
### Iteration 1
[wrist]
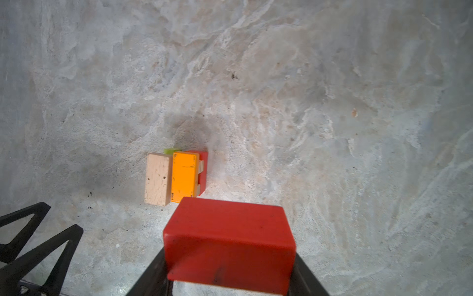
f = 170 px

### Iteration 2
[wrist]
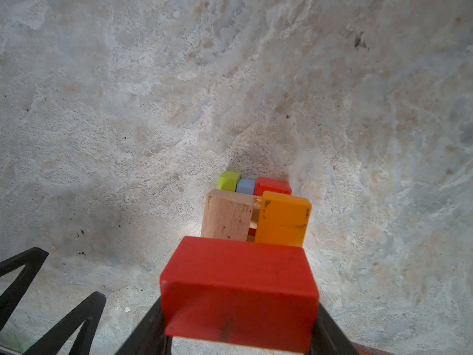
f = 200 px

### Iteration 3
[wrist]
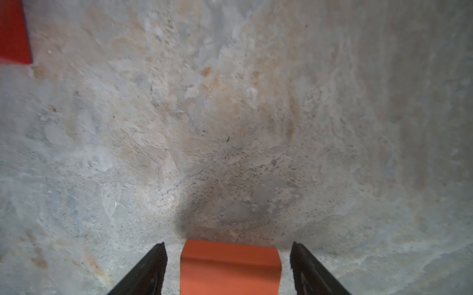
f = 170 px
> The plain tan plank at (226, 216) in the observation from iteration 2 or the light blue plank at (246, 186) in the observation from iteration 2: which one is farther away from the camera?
the light blue plank
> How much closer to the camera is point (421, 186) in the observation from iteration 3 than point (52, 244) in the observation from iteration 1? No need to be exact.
9 cm
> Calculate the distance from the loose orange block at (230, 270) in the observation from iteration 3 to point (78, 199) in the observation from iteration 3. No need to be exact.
11 cm
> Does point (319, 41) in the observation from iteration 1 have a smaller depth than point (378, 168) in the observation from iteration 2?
no
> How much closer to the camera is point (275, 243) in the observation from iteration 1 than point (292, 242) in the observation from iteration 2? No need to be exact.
4 cm
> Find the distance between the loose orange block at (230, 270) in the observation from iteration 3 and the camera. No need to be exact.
9 cm
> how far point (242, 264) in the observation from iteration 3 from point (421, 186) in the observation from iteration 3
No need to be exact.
11 cm
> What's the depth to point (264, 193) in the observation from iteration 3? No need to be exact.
10 cm
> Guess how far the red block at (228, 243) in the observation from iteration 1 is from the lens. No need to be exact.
7 cm
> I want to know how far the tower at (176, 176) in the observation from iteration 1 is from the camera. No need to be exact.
20 cm
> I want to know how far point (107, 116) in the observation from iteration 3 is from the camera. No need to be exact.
10 cm
